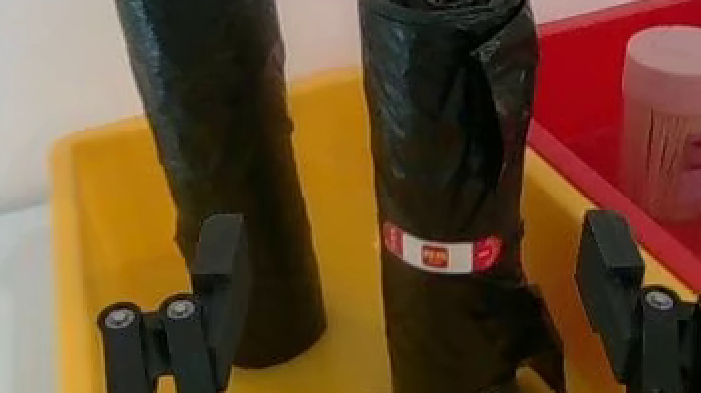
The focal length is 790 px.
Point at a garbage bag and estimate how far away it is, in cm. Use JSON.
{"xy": [447, 143], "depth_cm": 21.4}
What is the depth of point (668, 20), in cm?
47.0
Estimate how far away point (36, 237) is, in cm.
39.9
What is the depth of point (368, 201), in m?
0.403
